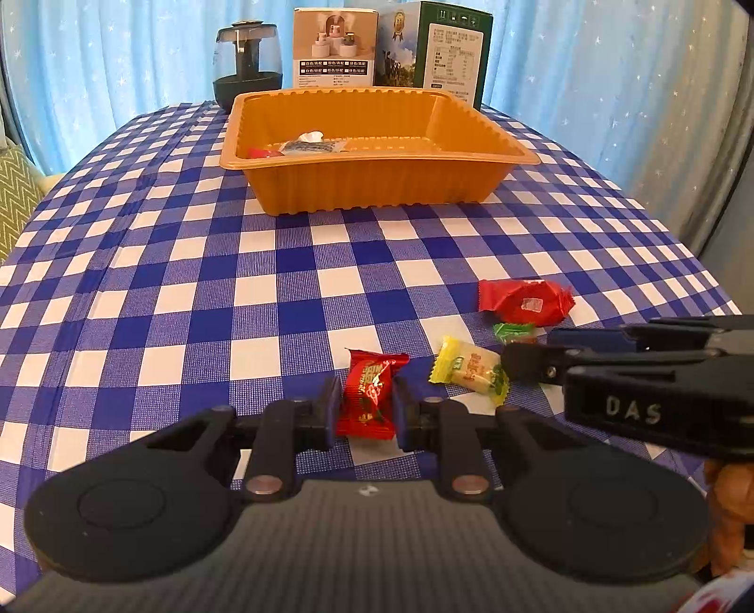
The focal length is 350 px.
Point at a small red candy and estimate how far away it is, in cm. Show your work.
Position in the image: (370, 394)
Endpoints: (365, 439), (380, 353)
Size in the image = sqrt((380 - 365)**2 + (439 - 353)**2) = 87 px
Real size ~ 3.9 cm
Distance from the camera = focal length * real size / size in the image = 350 * 3.9 / 87 = 15.7 cm
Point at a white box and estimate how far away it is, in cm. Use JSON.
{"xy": [335, 50], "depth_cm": 45.9}
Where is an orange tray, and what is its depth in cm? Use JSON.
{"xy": [377, 189], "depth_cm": 28.3}
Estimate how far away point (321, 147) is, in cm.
29.0
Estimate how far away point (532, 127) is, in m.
0.798
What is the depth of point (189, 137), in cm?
42.4
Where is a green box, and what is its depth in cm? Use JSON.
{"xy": [441, 50], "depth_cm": 41.8}
